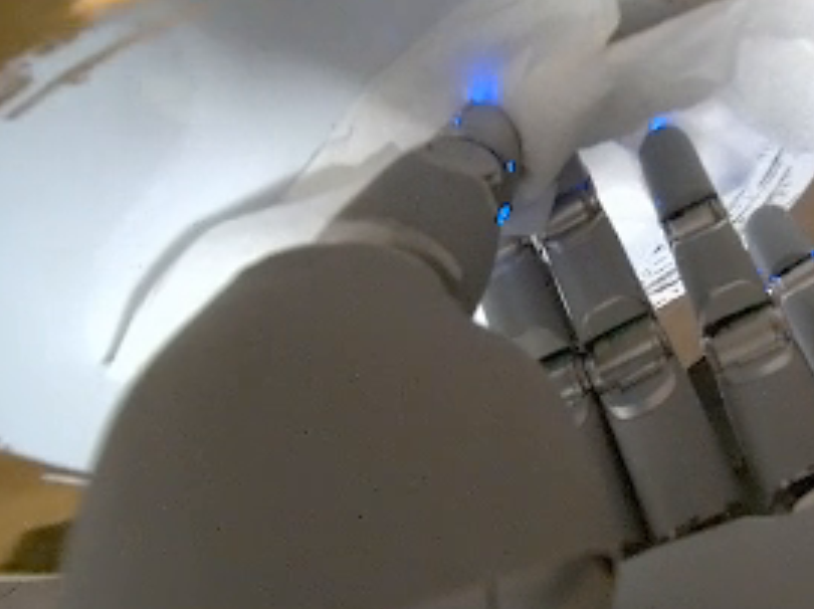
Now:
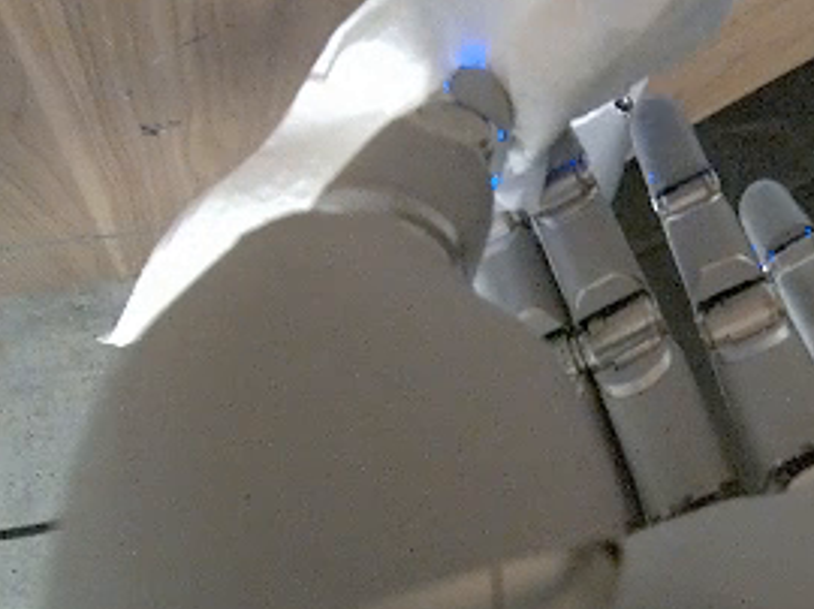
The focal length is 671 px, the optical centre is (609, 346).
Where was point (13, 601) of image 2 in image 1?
out of view
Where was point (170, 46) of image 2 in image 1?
out of view
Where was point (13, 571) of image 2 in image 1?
out of view
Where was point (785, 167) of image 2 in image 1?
hidden
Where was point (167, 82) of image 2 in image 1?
out of view
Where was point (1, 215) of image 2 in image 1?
out of view
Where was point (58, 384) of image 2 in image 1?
out of view
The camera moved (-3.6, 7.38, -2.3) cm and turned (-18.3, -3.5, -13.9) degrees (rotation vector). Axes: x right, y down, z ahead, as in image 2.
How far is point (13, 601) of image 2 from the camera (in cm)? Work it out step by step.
In image 1: out of view, so can't triangulate
Depth by eye ~ 73.3 cm
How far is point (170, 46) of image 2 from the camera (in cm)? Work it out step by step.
In image 1: out of view, so can't triangulate
Depth by eye ~ 30.8 cm
